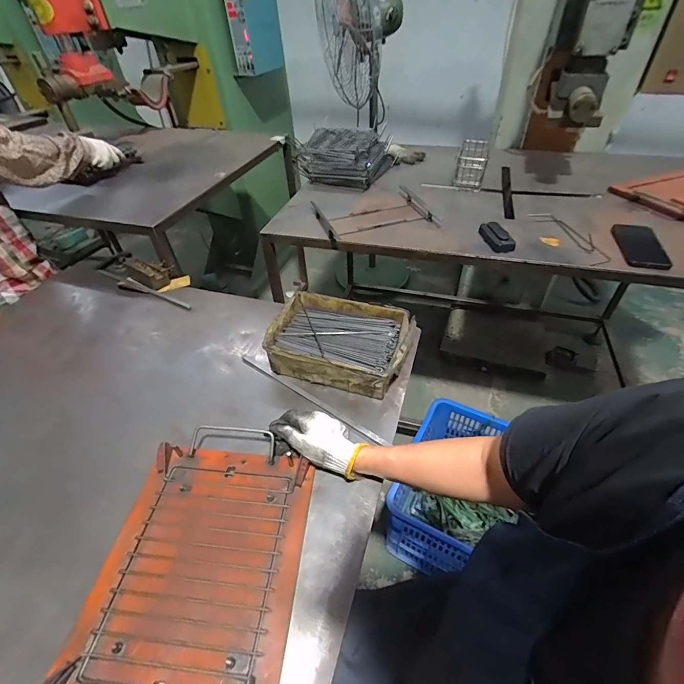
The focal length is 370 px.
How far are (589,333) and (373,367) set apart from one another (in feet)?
4.86

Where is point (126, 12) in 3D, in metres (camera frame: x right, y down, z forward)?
(-0.739, -1.130, 1.269)

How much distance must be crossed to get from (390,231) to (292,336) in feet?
1.29

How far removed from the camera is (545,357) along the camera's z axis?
5.208ft

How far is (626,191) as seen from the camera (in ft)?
3.12

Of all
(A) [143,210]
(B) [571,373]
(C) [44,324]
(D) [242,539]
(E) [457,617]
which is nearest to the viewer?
(E) [457,617]

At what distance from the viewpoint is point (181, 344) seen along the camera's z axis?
0.79 metres

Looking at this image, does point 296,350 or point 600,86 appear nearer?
point 296,350

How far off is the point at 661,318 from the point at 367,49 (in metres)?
1.73

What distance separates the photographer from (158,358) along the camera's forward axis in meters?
0.74

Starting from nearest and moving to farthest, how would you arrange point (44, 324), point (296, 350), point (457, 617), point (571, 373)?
point (457, 617) → point (296, 350) → point (44, 324) → point (571, 373)

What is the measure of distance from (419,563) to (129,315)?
1.02 metres

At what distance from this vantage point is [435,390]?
1.55 meters

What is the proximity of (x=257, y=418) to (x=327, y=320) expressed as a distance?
0.765 feet

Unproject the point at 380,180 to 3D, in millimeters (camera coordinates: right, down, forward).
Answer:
(119, -495, 1136)

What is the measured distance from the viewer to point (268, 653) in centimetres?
41.1

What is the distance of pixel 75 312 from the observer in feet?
2.98

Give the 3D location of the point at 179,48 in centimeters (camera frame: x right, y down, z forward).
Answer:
(-66.9, -121.1, 152.8)

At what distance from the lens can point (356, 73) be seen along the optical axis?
4.894ft

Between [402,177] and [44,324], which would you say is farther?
[402,177]

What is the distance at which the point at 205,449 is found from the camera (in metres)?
0.60

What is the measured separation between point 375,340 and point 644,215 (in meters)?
0.73

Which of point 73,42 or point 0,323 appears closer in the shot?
point 0,323
